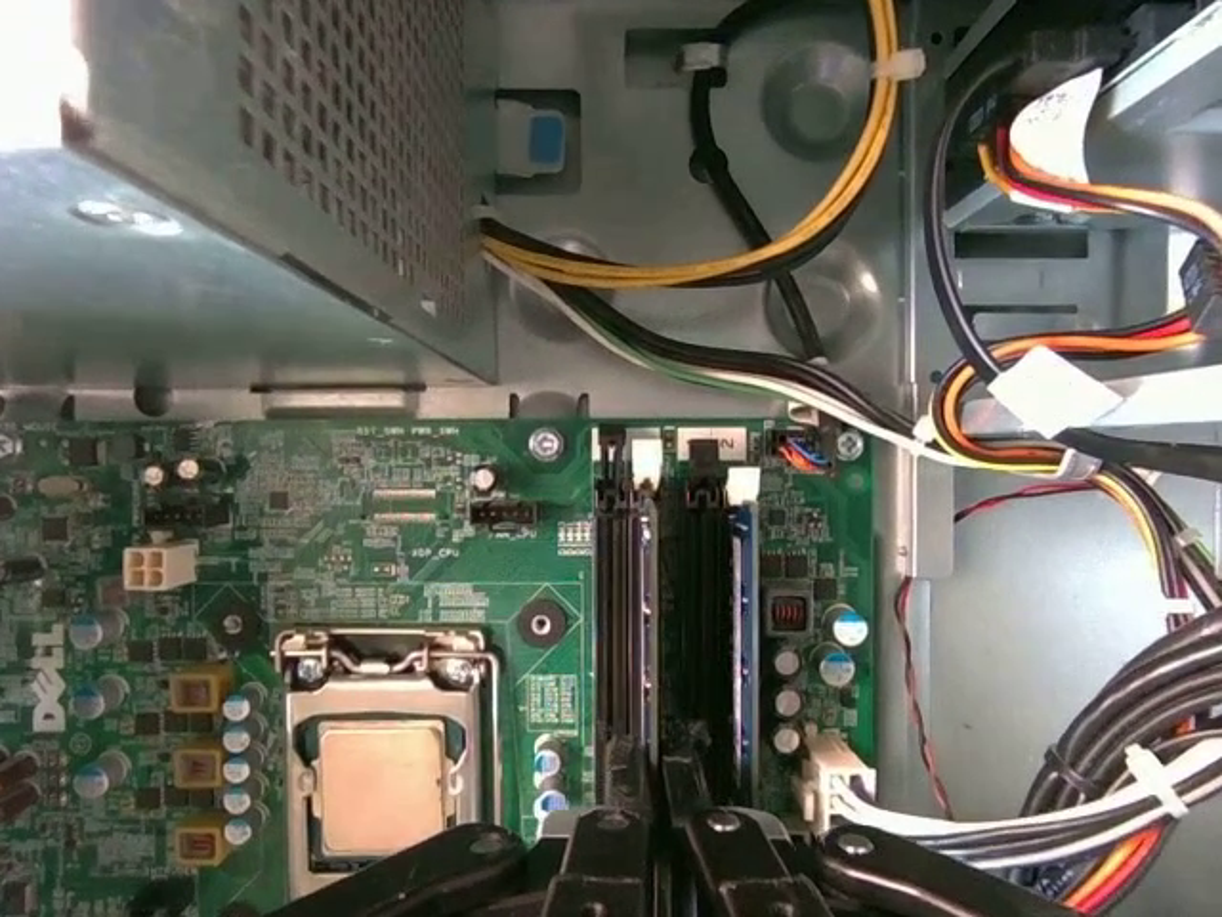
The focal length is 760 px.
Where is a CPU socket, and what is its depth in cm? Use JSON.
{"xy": [382, 765], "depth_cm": 17.8}
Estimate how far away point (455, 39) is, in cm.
14.3
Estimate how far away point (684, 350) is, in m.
0.18
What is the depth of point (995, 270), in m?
0.18
